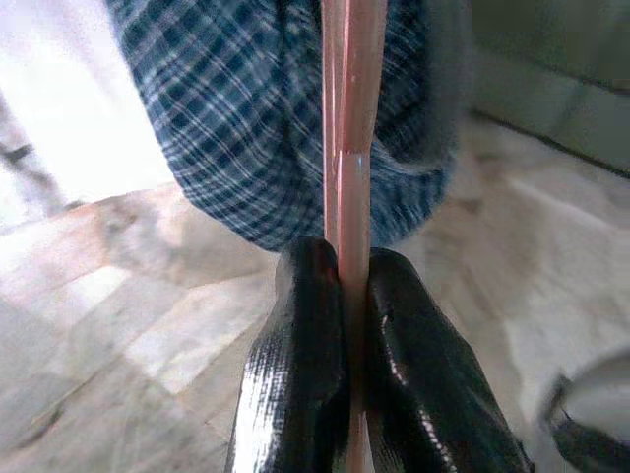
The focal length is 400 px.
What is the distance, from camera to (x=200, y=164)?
0.213 metres

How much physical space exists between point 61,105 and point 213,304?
494mm

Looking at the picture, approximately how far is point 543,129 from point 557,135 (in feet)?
0.113

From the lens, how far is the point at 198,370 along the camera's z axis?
76.3 cm

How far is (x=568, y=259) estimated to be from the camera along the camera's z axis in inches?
33.72

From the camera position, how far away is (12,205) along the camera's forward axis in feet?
3.338

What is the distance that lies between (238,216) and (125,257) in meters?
0.769

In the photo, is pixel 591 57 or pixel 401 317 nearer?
pixel 401 317

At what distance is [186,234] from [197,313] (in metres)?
0.203

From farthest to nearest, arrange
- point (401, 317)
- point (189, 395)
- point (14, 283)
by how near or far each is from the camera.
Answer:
point (14, 283)
point (189, 395)
point (401, 317)

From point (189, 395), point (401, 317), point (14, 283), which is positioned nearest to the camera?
point (401, 317)

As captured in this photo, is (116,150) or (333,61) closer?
(333,61)

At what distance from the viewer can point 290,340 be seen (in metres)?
0.062

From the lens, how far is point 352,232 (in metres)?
0.078

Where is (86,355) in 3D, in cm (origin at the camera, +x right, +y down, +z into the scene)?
(-46.6, 23.7, 79.6)

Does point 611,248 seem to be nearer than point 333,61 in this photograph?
No

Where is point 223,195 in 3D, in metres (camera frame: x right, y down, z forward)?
(-0.054, -0.024, 0.229)

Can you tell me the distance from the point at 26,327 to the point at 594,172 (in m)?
1.342

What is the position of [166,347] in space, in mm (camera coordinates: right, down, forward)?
(-301, 219, 790)

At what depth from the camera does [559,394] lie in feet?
1.228

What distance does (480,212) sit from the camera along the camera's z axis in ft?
3.039

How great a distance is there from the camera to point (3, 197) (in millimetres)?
1036

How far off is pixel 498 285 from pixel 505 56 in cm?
50.5
